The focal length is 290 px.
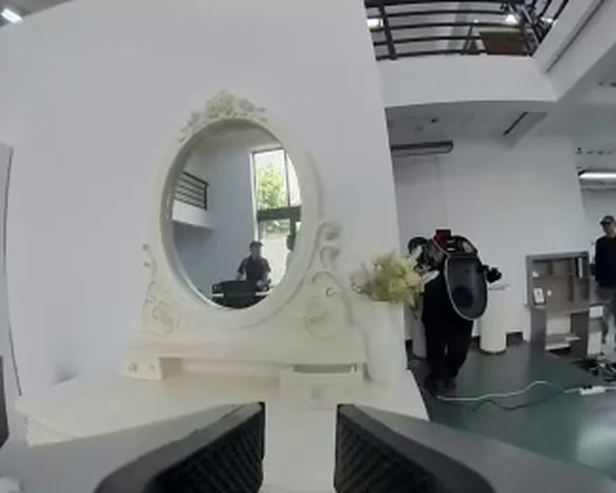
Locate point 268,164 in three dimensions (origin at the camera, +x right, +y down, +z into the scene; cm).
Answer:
(-12.8, -26.9, 91.2)

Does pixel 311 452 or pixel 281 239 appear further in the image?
pixel 281 239

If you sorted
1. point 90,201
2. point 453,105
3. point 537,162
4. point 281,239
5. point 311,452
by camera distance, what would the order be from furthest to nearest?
point 537,162, point 453,105, point 90,201, point 281,239, point 311,452

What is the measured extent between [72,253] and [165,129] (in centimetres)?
68.7

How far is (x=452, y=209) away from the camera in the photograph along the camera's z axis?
11.406 feet

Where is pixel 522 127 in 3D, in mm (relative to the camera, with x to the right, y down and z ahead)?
(2491, -1412, 2815)

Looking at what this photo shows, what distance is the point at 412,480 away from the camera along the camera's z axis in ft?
0.193

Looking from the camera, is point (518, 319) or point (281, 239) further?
point (518, 319)

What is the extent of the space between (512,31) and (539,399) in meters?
3.681

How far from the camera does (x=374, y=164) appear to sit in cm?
83.3

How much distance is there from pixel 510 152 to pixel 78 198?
4.451 meters

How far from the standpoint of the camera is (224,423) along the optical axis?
0.268 ft

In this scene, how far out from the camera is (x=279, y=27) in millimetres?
912

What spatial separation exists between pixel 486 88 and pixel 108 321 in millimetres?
3286

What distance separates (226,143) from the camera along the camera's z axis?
0.954 m

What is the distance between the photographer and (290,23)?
2.977 feet

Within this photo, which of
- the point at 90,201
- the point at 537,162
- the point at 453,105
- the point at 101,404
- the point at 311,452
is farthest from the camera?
the point at 537,162

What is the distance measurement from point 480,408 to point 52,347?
119.05 inches

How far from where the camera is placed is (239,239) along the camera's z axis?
92.5cm

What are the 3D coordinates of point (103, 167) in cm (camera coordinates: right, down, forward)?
(-84.2, -33.8, 102.1)

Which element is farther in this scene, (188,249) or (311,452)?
(188,249)

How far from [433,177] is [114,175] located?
3.535 m

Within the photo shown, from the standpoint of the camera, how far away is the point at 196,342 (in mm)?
868
